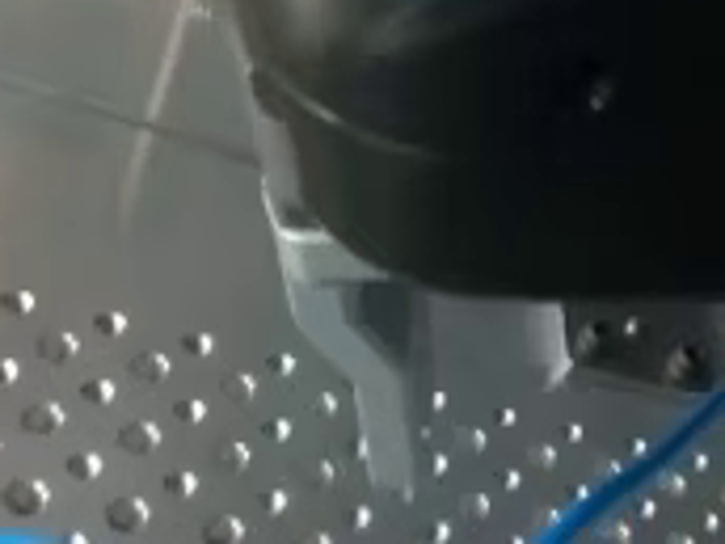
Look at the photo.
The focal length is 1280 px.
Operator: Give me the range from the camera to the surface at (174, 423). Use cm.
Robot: around 29.6 cm
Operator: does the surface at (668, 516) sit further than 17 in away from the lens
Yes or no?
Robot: no
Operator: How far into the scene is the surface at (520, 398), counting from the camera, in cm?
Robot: around 33.8 cm
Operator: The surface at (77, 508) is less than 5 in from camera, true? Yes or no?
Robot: no
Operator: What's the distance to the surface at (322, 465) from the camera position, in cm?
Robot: around 30.3 cm
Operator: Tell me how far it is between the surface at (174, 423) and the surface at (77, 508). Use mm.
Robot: around 31 mm
